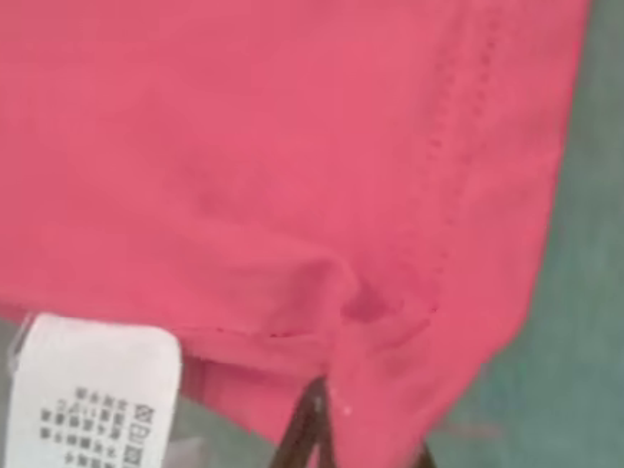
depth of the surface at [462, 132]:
6in
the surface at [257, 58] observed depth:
6in
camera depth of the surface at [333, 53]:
6in
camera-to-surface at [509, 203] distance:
5in
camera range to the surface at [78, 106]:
7in
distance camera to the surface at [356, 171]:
6in
